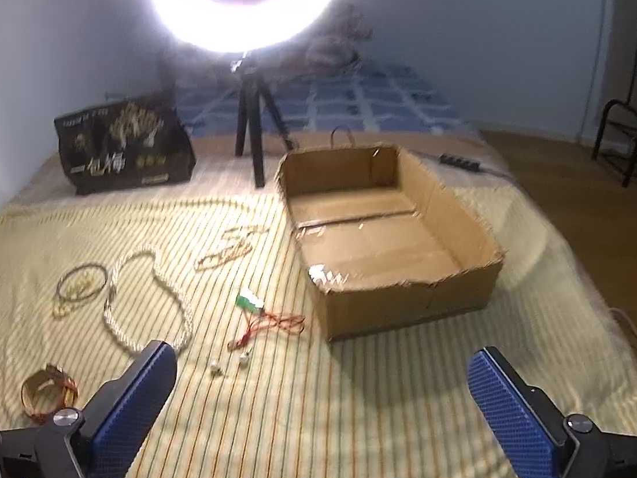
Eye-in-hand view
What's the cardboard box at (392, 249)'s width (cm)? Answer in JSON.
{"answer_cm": 18.6}
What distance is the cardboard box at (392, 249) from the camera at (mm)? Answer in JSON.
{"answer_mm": 382}
